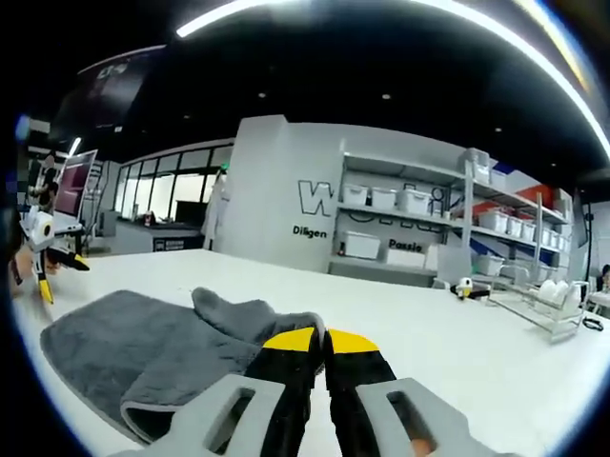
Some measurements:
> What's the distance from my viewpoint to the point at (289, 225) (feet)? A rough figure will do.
9
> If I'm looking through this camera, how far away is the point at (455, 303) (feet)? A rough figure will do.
2
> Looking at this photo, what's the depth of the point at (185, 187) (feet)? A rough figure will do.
12
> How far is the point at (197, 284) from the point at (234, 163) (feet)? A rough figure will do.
9
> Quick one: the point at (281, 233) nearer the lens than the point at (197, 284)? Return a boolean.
False
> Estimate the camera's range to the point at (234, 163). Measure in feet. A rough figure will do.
9
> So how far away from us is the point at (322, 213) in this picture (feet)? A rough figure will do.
9
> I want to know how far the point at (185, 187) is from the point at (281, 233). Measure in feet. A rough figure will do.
9
